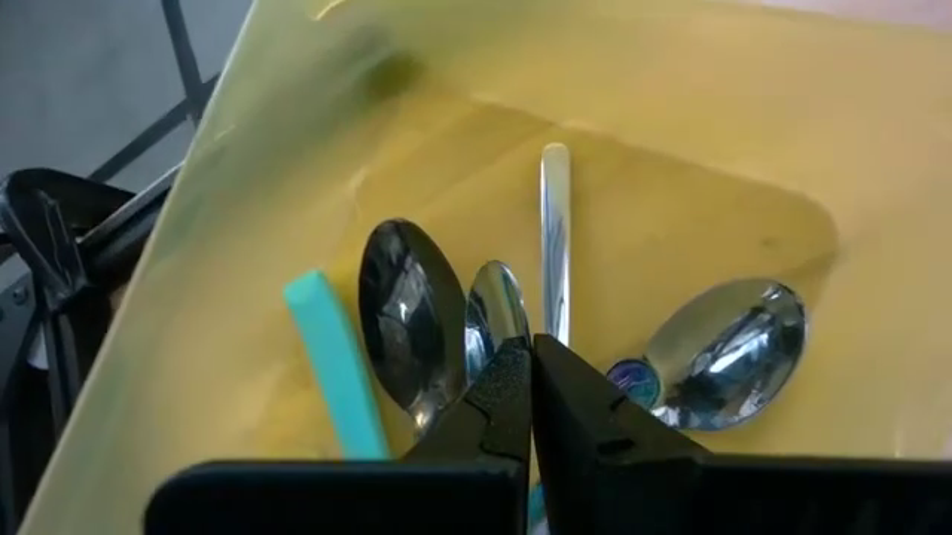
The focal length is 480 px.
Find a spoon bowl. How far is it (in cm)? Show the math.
Location: (499, 303)
Edges: (466, 322), (527, 322)
Apparent span = 527 − 466 = 61 px
Actual span ≈ 1.7 cm
Depth = focal length × actual span / apparent span = 480 × 1.7 / 61 = 13.4 cm
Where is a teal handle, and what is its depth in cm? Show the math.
Location: (335, 364)
Edges: (316, 376), (363, 359)
Apparent span = √((363 − 316)² + (376 − 359)²) = 50 px
Actual span ≈ 1.8 cm
Depth = focal length × actual span / apparent span = 480 × 1.8 / 50 = 17.3 cm
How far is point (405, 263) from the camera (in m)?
0.154
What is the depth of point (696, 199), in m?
0.150
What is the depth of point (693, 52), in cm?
15.7
